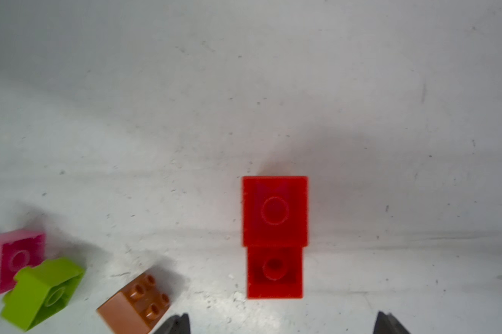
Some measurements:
[request] Treating the image as a 2D array with row 0 at the bottom, is the pink brick at (0, 254) in a lower-numbered row than the brown lego brick at (132, 311)?
(A) no
(B) yes
[reply] A
[request] A crop window is centered on the pink brick at (0, 254). To re-center it on the brown lego brick at (132, 311), which way should it slide, left or right?
(A) right
(B) left
[reply] A
[request] When packing items in order from the camera's right side to its left side, would the gripper be packed before the brown lego brick at (132, 311)?
(A) yes
(B) no
[reply] A
[request] If the pink brick at (0, 254) were shoved to the left across the picture, would it head toward the edge or the middle?
(A) the middle
(B) the edge
[reply] B
[request] With y measured downward from the top of the image, whose center has the higher y number, the brown lego brick at (132, 311) or the pink brick at (0, 254)?
(A) the brown lego brick
(B) the pink brick
[reply] A
